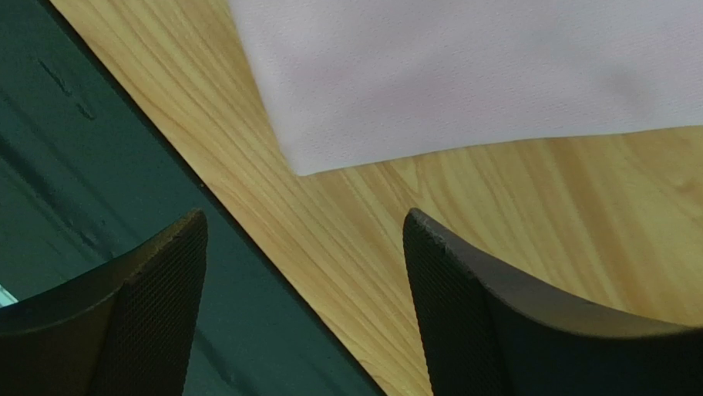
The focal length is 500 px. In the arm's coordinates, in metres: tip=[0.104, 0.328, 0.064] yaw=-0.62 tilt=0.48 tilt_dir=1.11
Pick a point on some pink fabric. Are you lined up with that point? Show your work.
Pink fabric: pixel (472, 10)
Going straight down, the gripper lands at: (319, 146)
Offset right in the image: about 0.052 m
Offset up in the image: about 0.052 m
Image right, in the arm's axes = (cos(yaw), sin(yaw)) = (cos(-0.62), sin(-0.62)) = (0.814, -0.581)
Image up, in the arm's axes = (-sin(yaw), cos(yaw)) = (0.581, 0.814)
Move = offset right * image right + offset up * image up = 0.052 * (0.814, -0.581) + 0.052 * (0.581, 0.814) = (0.073, 0.012) m
Target = tip + move = (0.104, 0.328) + (0.073, 0.012) = (0.177, 0.340) m
Length of the move = sqrt(0.073^2 + 0.012^2) = 0.074 m
Lined up (within 0.02 m)? 0.074 >= 0.02, so no
